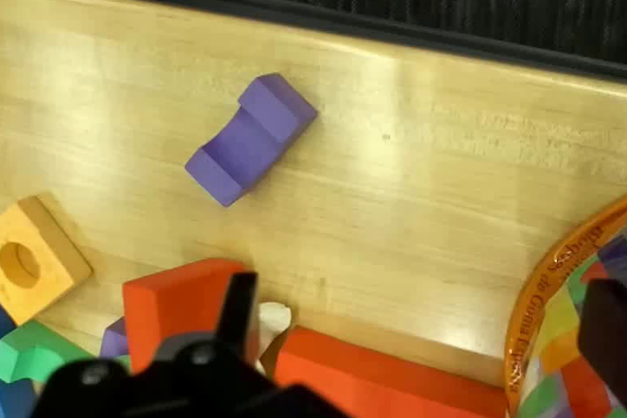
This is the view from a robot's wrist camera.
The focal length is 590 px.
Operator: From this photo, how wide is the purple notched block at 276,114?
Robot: 38 mm
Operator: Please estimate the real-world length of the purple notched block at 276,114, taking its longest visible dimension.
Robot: 80 mm
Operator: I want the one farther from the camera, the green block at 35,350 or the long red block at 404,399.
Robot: The green block
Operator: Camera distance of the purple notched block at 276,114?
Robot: 338 mm
